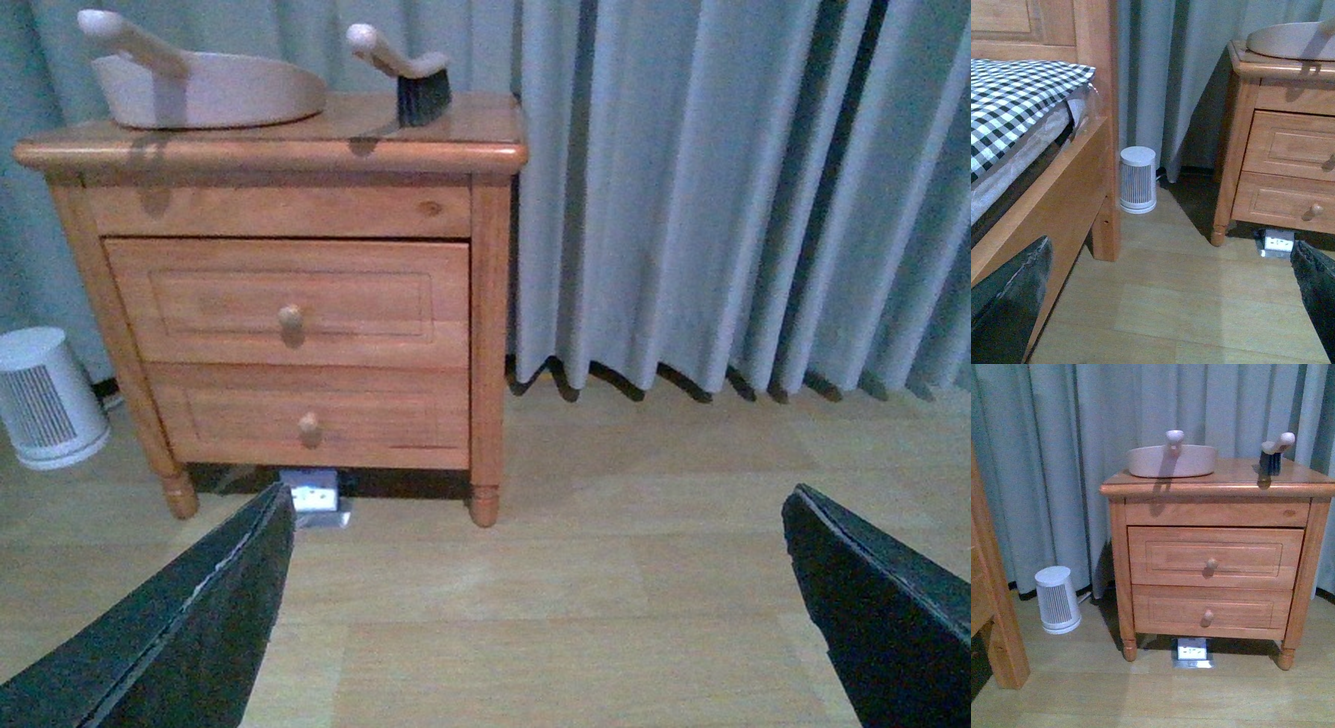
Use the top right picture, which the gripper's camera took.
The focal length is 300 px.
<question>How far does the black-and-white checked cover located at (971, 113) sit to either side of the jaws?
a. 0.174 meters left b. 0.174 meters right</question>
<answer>a.</answer>
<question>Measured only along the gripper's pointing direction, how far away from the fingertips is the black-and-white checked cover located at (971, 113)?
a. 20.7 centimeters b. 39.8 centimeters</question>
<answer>a.</answer>
